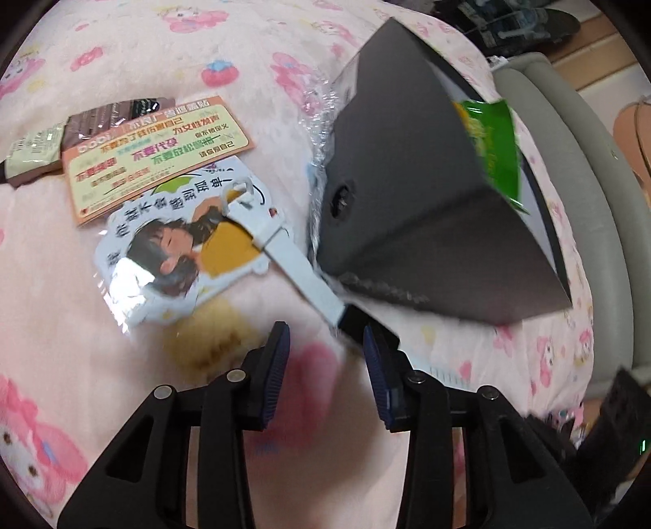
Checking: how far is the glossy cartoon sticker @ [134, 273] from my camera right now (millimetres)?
85 millimetres
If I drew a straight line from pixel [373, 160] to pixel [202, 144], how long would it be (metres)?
0.093 metres
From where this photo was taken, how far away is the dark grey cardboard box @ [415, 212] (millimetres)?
79 millimetres
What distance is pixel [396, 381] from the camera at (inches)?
3.1 inches
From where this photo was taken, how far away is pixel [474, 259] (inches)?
3.8 inches
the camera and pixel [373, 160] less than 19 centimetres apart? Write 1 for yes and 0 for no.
1
